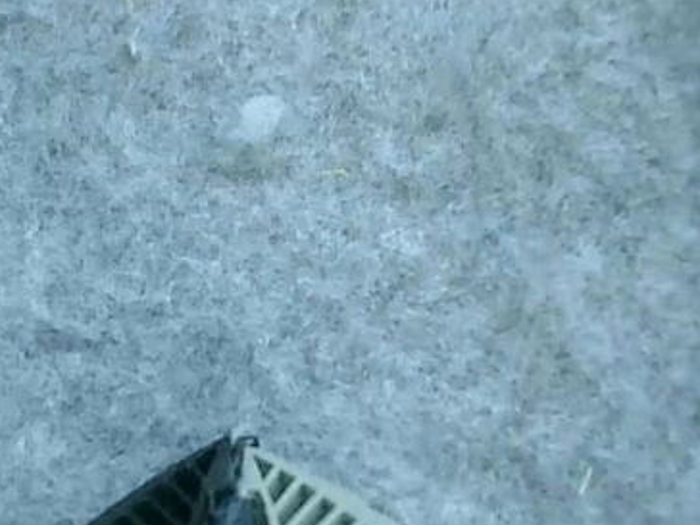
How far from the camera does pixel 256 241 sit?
0.445ft

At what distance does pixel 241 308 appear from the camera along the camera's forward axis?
134 mm

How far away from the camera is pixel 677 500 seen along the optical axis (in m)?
0.13

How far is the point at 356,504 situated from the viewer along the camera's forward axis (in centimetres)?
10.8

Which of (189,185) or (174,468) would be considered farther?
(189,185)

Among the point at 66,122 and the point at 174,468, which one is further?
the point at 66,122

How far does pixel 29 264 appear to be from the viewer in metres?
0.14

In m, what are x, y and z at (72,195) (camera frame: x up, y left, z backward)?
(0.011, 0.045, -0.138)

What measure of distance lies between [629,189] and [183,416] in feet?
0.25

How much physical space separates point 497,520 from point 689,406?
0.105ft

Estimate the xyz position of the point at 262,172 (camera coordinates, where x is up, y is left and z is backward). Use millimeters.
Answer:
(14, 14, -137)

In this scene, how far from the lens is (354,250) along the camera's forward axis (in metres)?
0.14

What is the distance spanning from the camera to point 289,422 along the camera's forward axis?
13.2 centimetres

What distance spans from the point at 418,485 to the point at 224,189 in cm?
5.5

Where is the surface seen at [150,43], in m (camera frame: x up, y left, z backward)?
(0.035, 0.032, -0.140)

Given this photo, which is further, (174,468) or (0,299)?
(0,299)

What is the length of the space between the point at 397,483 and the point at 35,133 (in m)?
0.08

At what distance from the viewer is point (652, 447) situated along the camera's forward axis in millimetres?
128

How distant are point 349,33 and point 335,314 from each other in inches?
1.71

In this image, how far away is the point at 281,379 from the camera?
0.13 metres
